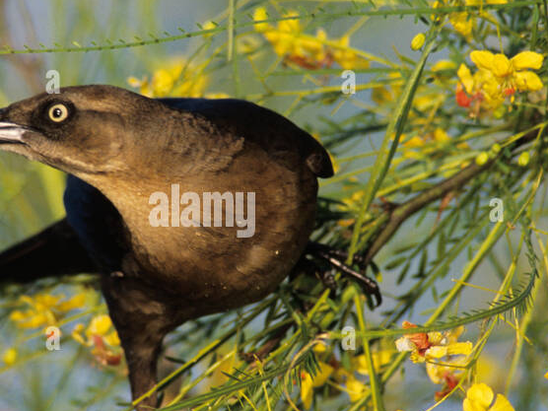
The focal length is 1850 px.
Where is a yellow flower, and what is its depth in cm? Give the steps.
Position in the image: (304, 43)
Edge pixels: (254, 24), (362, 61)
Size in pixels = sqrt((362 - 254)^2 + (61 - 24)^2) = 114 px
Physical size ≈ 3.6 cm
Depth = focal length * physical size / size in pixels = 1850 * 3.6 / 114 = 58.4 cm
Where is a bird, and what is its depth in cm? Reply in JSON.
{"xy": [146, 221], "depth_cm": 64.1}
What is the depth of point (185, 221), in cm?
63.5
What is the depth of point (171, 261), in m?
0.631
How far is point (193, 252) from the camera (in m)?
0.627
